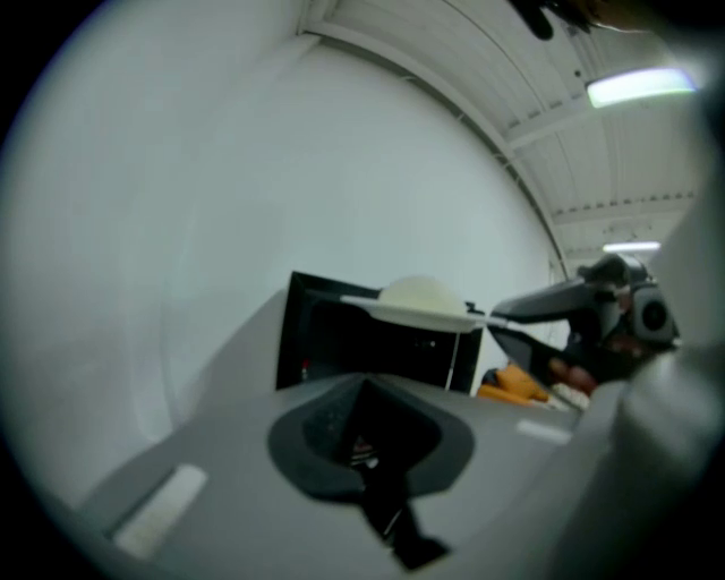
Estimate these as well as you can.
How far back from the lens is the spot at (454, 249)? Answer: 88.6 centimeters
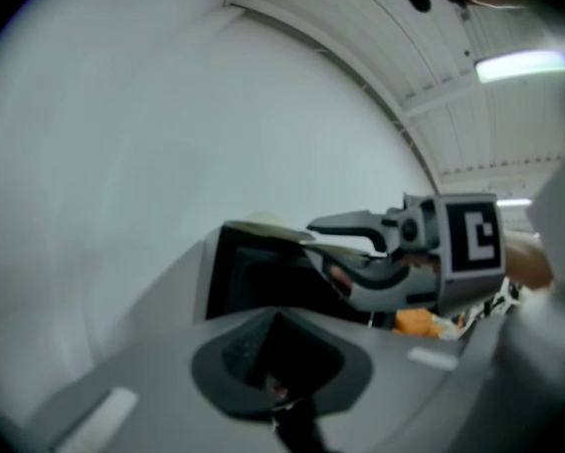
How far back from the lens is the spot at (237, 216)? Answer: 52.3 centimeters
